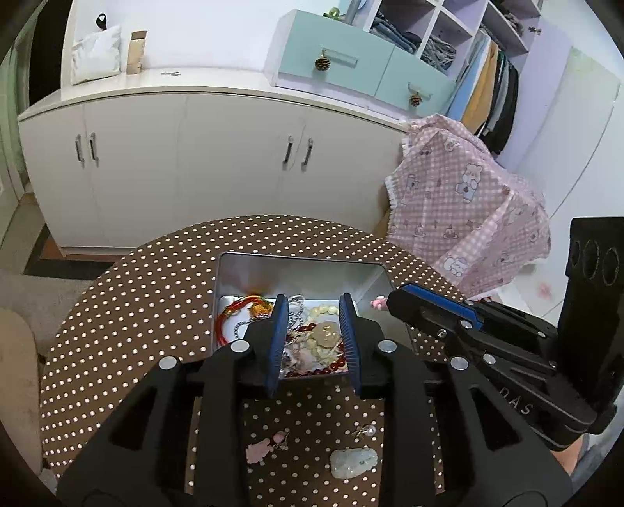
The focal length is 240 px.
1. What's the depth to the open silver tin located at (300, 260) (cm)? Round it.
19 centimetres
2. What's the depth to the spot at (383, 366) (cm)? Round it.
7 centimetres
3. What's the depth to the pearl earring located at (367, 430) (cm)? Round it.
15 centimetres
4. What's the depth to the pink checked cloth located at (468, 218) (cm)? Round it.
64 centimetres
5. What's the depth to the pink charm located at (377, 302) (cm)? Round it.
14 centimetres
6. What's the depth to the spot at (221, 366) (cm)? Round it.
7 centimetres
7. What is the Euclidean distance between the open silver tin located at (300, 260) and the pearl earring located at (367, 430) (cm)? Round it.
15 centimetres
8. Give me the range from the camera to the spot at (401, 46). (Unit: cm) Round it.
62 centimetres
